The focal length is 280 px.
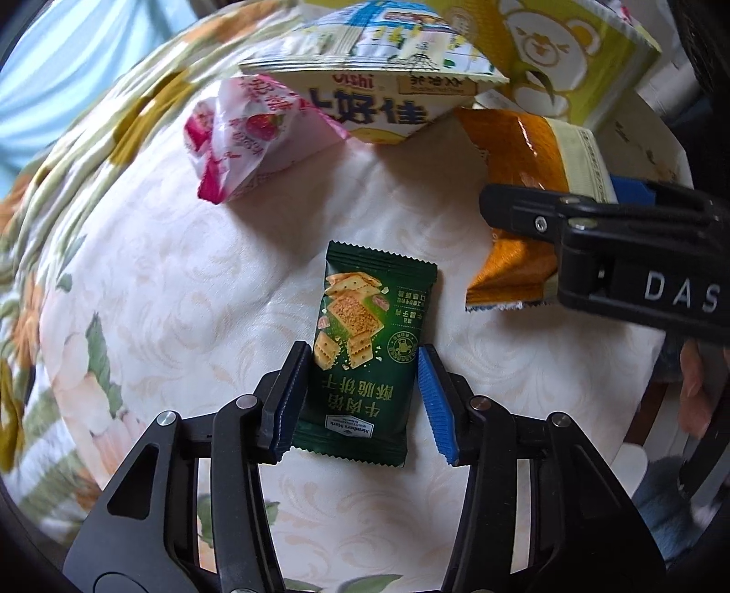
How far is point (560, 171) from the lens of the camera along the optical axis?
0.286 ft

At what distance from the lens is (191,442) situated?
0.061m

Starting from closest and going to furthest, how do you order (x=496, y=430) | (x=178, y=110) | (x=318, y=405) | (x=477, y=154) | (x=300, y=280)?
(x=496, y=430)
(x=318, y=405)
(x=300, y=280)
(x=477, y=154)
(x=178, y=110)

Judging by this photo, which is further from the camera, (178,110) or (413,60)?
(178,110)

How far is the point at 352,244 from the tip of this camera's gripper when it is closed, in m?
0.054

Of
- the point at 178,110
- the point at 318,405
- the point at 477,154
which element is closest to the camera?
the point at 318,405

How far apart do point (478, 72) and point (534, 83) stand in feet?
0.311

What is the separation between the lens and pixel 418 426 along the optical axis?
0.383ft

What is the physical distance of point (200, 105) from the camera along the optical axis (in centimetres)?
11.6

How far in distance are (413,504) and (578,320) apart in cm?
13.4

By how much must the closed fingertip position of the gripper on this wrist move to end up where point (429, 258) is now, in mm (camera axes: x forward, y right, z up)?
(5, 31, 46)

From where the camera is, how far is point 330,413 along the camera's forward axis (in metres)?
0.107

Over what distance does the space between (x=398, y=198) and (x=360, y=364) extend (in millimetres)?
87

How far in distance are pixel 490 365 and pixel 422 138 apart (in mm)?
136

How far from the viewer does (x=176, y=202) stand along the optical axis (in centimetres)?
14.8

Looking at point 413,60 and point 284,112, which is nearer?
point 413,60

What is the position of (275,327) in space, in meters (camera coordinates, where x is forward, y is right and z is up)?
(0.128, -0.043, -0.022)

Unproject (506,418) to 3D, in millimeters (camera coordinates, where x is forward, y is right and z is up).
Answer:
(67, 41, -40)

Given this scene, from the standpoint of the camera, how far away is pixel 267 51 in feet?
0.303

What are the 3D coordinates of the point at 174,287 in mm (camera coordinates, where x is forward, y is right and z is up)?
(133, -109, -3)

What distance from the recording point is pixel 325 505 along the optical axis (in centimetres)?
10.5

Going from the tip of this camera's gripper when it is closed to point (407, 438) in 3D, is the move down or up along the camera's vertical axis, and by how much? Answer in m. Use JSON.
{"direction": "down", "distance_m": 0.039}

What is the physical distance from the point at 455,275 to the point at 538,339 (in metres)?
0.058

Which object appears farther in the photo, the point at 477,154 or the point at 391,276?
the point at 477,154

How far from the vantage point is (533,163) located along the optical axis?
93 millimetres

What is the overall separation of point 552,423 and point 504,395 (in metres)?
0.061

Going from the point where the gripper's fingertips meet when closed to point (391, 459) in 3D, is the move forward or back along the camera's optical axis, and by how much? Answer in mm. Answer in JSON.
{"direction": "back", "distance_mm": 23}
